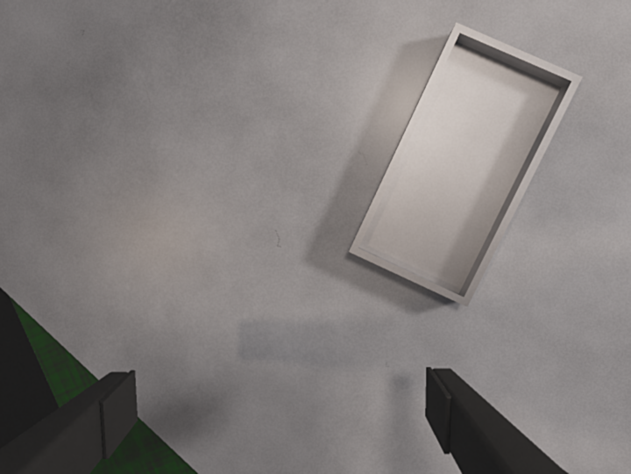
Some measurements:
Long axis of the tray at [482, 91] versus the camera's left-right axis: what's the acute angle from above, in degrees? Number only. 65
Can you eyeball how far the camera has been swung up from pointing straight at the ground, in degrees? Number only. 6
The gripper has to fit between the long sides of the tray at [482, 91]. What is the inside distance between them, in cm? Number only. 5
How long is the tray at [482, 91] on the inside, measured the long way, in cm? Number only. 9
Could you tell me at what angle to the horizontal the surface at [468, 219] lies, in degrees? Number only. 0
